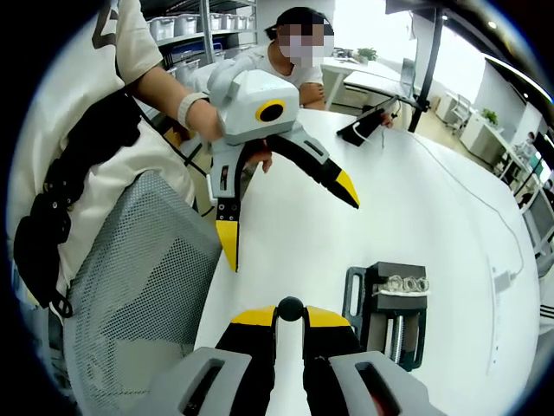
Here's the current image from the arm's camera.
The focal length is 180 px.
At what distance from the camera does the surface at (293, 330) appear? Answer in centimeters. 20.1
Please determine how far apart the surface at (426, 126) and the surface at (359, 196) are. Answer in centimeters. 349.2
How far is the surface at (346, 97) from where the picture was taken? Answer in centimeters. 241.2
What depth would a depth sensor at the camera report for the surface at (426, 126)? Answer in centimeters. 226.6
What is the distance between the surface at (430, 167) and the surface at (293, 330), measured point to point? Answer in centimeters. 51.5
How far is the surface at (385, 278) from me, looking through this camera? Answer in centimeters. 19.3
